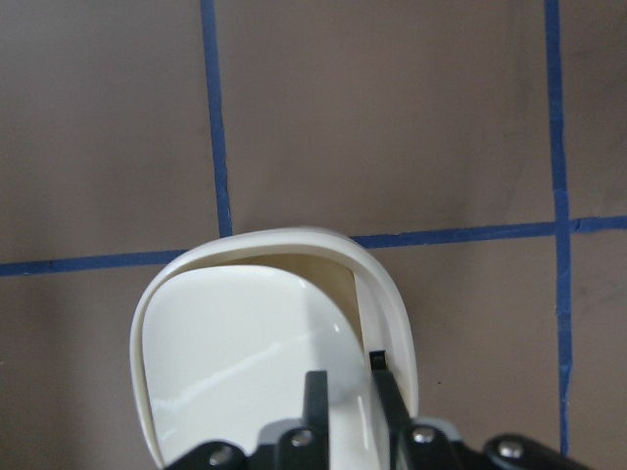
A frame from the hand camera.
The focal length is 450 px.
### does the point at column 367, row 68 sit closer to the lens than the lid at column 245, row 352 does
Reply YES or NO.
NO

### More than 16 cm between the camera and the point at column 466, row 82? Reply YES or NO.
YES

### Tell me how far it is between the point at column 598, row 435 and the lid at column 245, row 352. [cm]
My estimate is 29.1 cm.

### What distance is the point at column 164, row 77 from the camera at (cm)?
Approximately 32.8 cm.

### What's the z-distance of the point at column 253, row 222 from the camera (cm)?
It's 33.4 cm away.

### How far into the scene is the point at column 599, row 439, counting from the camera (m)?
0.333 m, roughly.

